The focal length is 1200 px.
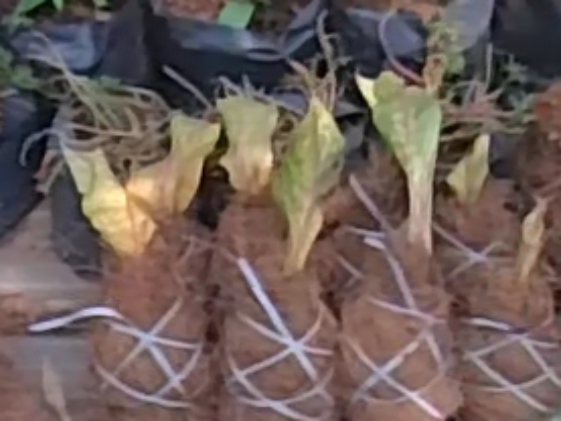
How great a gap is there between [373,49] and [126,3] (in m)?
0.21

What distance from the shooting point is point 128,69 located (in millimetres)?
1016

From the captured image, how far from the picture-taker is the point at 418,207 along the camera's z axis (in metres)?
0.84

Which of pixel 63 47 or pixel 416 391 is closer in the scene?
pixel 416 391

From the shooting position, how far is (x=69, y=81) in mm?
956

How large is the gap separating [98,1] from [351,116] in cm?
24.6

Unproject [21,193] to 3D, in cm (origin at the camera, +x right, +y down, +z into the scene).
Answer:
(-21.5, -1.4, 98.1)

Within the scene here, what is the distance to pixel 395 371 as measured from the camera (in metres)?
0.82

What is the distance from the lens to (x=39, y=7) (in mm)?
988

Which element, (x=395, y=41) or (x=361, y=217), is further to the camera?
(x=395, y=41)

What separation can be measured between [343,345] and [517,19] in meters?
0.34

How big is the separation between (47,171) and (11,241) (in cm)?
13.2

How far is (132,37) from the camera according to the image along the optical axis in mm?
1009

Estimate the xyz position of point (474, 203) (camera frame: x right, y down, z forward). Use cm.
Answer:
(13.9, -0.5, 87.2)

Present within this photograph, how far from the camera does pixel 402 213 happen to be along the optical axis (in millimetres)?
848

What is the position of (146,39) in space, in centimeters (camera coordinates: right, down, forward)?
(-11.4, -14.6, 101.1)

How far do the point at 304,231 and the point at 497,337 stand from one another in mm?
152

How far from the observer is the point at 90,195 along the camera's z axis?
84.5 cm

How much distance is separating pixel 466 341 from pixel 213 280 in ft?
0.61

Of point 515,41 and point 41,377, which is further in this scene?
point 515,41

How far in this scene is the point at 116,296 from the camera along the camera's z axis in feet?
2.71
